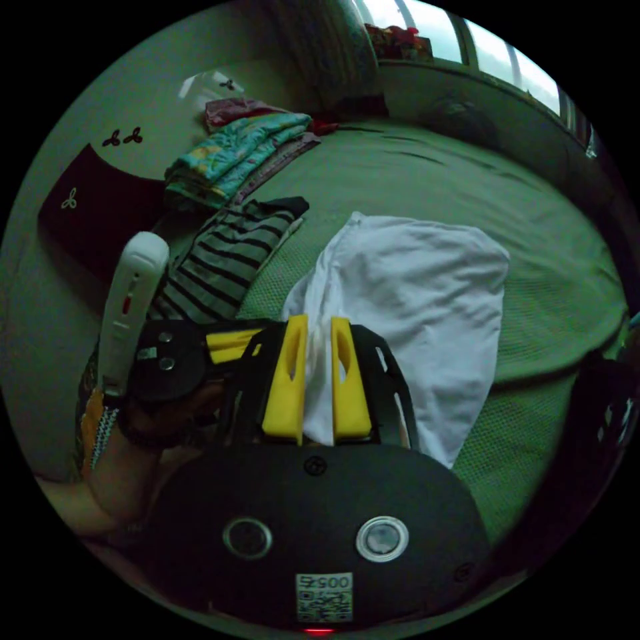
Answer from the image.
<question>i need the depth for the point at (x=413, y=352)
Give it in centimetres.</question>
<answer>Approximately 20.2 cm</answer>
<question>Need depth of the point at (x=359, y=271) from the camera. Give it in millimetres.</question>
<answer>Approximately 228 mm</answer>
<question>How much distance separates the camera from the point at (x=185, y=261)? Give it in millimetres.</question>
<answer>Approximately 319 mm</answer>
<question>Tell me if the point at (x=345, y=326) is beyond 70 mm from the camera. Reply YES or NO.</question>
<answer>YES</answer>
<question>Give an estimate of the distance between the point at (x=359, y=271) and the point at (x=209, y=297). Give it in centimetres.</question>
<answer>Approximately 24.2 cm</answer>
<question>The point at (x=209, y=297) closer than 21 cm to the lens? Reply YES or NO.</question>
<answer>NO</answer>
